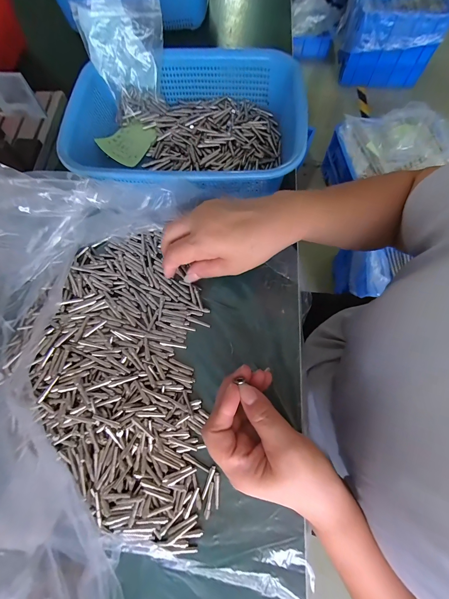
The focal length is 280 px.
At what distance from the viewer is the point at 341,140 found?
3.683ft

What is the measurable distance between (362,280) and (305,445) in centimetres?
69.5

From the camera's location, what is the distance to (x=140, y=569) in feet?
0.76

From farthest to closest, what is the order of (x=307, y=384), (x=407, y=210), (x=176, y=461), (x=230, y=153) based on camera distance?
(x=307, y=384) → (x=230, y=153) → (x=407, y=210) → (x=176, y=461)

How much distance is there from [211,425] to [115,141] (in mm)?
408

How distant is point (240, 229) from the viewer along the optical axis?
0.830 feet

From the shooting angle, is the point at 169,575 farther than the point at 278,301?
No

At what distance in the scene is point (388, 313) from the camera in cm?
26.9

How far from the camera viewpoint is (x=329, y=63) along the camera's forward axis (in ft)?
5.41

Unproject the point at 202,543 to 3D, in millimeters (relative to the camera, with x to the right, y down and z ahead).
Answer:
(-20, 223, 253)

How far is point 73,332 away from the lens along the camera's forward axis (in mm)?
299

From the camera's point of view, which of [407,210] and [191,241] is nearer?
[191,241]

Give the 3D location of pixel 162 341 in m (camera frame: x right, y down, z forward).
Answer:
(-0.069, 0.046, 0.307)

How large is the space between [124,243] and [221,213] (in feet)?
0.50

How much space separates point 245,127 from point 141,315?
0.965ft

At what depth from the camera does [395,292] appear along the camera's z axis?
0.922 feet

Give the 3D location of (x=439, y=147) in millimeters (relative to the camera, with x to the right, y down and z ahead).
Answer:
(827, -584, 1062)

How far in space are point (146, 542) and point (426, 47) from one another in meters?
2.06

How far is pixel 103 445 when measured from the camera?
10.53 inches

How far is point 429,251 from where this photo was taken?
0.878 ft

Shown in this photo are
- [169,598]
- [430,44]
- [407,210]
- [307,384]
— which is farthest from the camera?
[430,44]

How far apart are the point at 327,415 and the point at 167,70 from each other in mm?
524
